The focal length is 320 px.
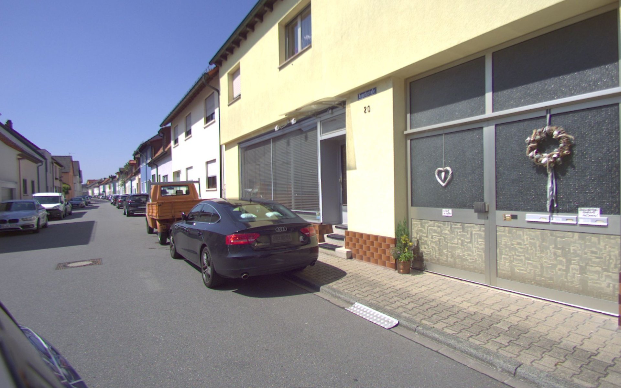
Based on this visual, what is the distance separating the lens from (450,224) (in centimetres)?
502

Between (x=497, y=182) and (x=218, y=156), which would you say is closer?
(x=497, y=182)

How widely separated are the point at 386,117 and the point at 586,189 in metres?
2.95

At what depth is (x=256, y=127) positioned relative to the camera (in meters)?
10.1

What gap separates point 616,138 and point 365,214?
11.9 ft

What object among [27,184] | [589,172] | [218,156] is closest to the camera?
[589,172]

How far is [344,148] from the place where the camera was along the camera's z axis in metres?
7.82

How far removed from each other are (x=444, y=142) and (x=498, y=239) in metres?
2.33

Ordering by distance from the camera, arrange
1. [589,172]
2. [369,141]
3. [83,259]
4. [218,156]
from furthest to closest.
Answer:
[218,156] → [83,259] → [369,141] → [589,172]

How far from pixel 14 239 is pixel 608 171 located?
56.7ft

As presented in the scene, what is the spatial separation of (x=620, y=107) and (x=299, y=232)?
4.07m

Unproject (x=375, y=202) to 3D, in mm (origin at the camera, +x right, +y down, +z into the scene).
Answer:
(1294, 168, 5964)

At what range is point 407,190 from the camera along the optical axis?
569cm

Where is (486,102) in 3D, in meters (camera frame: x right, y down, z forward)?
(2.53, -1.24, 4.52)

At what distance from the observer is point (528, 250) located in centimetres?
410

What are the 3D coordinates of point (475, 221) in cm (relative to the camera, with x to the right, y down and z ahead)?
(244, 41, 465)

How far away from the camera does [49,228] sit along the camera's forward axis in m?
16.2

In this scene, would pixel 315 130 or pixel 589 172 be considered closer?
pixel 589 172

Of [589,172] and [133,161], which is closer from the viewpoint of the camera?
[589,172]

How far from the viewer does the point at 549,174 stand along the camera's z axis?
3.92 meters

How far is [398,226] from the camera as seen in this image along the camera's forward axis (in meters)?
5.63

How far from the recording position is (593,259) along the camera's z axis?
3537 millimetres

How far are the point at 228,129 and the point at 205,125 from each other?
4.14 m
